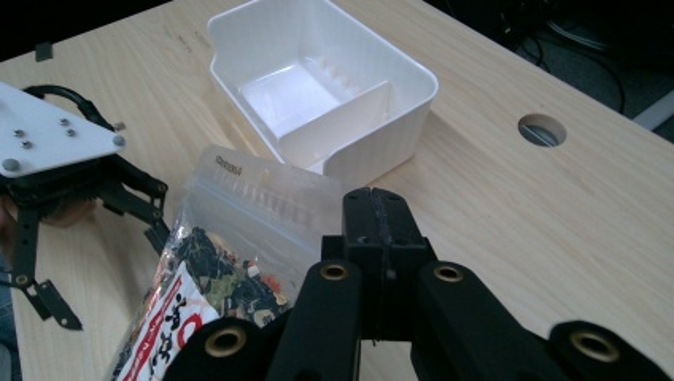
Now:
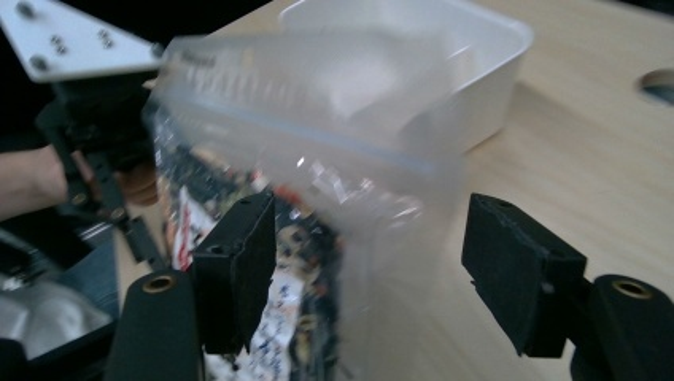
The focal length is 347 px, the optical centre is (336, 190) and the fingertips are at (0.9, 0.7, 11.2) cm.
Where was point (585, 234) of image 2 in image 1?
[472, 253]
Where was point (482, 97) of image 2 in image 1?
[397, 133]
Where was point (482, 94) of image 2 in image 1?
[397, 130]
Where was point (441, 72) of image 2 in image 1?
[364, 101]
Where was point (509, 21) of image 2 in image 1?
[422, 67]
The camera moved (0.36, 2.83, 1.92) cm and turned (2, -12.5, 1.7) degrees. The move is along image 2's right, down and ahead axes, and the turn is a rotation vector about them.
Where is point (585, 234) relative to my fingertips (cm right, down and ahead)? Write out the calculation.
Same point in image 1: (472, 253)
Lens distortion: small
Corrected for the turn = (472, 253) rotated by (-2, 12.5, -1.7) degrees = (573, 268)
Parallax in y = 268 − 234 = 34 px
Pixels from centre = 268 − 190 = 78 px
Depth = (focal length × move down − pixels from centre × move ahead) ÷ parallax = (347 × 2.83 − 78 × 1.92) ÷ 34 = (982.01 − 149.76) ÷ 34 = 832.25 ÷ 34 = 24.5 cm
Right of the camera ≈ 17.8 cm
Down from the camera ≈ 3.1 cm
From the fingertips = (right, down, depth) − fingertips = (17.8, 3.1, 24.5) − (0.9, 0.7, 11.2) = (16.9, 2.4, 13.3) cm
Between the fingers? no
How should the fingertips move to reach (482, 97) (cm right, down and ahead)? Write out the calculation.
Same point in image 1: (397, 133)
Lens distortion: small
Corrected for the turn = (397, 133) rotated by (-2, 12.5, -1.7) degrees = (477, 139)
Parallax in y = 139 − 97 = 42 px
Pixels from centre = 139 − 190 = -51 px
Depth = (focal length × move down − pixels from centre × move ahead) ÷ parallax = (347 × 2.83 − (-51) × 1.92) ÷ 42 = (982.01 − (-97.92)) ÷ 42 = 1079.93 ÷ 42 = 25.7 cm
Right of the camera = (x − centre x) × depth ÷ focal length = (482 − 336) × 25.7 ÷ 347 = 10.8 cm
Down from the camera = (y − centre y) × depth ÷ focal length = (97 − 190) × 25.7 ÷ 347 = -6.9 cm
From the fingertips = (right, down, depth) − fingertips = (10.8, -6.9, 25.7) − (0.9, 0.7, 11.2) = (9.9, -7.6, 14.5) cm
Between the fingers? no
